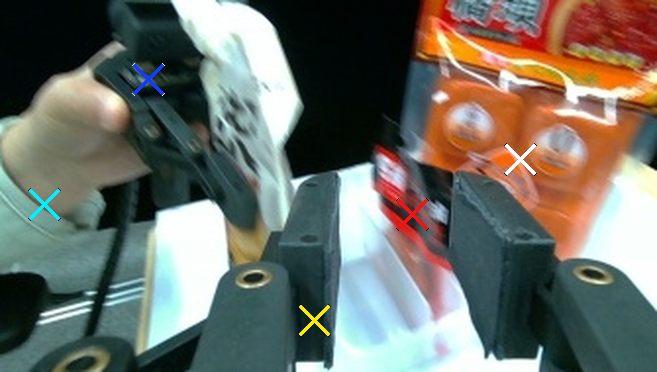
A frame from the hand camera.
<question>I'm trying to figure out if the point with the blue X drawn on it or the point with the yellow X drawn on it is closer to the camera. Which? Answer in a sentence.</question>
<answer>The nearer one is the point with the yellow X drawn on it.</answer>
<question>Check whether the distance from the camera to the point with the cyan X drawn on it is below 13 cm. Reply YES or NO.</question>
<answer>NO</answer>
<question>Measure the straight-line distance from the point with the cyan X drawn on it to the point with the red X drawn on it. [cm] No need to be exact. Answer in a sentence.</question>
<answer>I'd say 25 cm.</answer>
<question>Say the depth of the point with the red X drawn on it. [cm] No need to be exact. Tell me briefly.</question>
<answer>Looks like 29 cm.</answer>
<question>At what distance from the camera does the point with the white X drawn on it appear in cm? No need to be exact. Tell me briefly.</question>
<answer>31 cm or so.</answer>
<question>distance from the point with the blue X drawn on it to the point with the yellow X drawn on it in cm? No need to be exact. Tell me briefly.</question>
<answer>approx 20 cm</answer>
